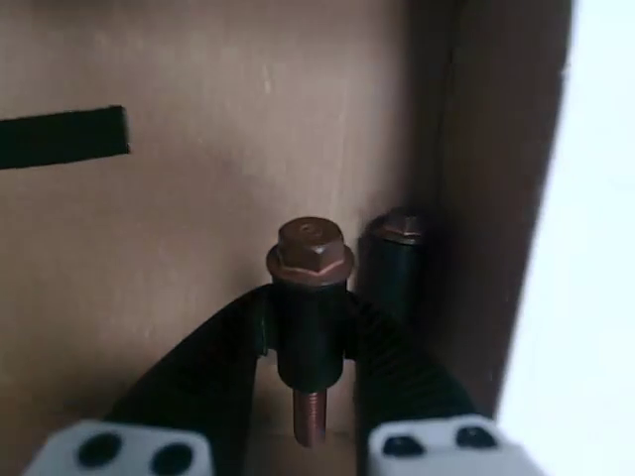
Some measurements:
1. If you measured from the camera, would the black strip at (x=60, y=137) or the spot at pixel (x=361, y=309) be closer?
spot at pixel (x=361, y=309)
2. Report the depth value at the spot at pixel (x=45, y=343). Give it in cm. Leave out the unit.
18
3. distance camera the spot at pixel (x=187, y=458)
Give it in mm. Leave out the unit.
72
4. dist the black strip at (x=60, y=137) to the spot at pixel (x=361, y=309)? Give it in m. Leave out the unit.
0.13
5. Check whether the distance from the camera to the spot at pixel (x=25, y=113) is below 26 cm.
yes
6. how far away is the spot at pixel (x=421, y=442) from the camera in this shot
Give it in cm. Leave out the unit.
8
